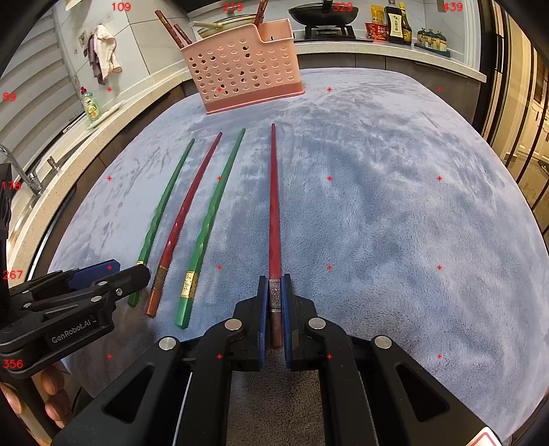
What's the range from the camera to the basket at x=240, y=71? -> 10.7 inches
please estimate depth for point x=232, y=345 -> 2.7 inches
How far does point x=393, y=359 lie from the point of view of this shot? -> 2.1 inches
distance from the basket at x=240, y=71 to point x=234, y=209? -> 10.4 inches
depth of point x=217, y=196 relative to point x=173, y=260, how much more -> 1.0 inches
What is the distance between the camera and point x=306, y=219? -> 5.8 inches
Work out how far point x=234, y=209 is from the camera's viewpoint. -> 6.7 inches
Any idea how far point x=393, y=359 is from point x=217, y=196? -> 6.7 inches
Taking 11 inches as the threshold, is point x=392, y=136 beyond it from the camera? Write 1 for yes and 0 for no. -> 0
